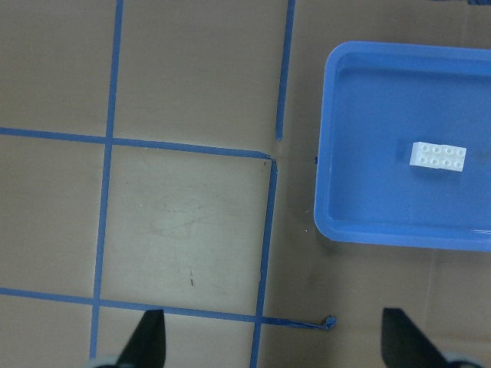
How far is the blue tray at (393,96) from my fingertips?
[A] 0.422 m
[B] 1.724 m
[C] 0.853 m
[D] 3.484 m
A
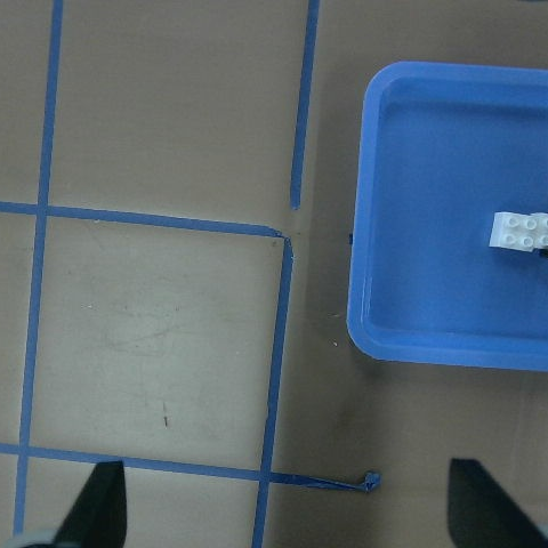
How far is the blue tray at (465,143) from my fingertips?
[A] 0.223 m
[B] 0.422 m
B
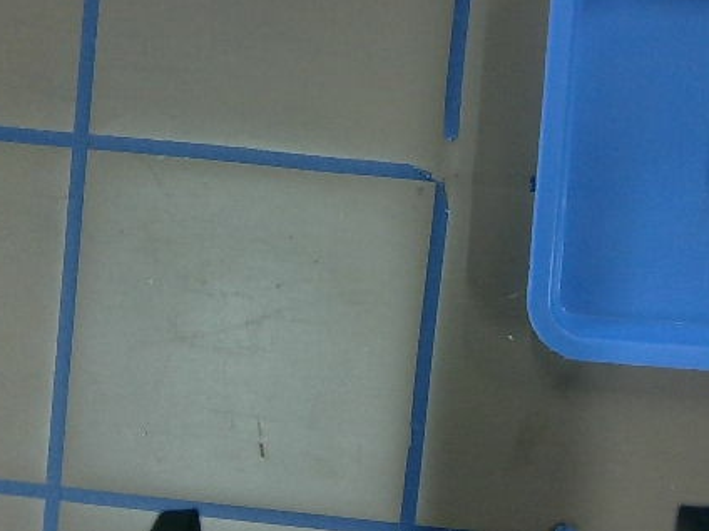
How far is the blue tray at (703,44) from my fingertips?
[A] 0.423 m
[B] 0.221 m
A
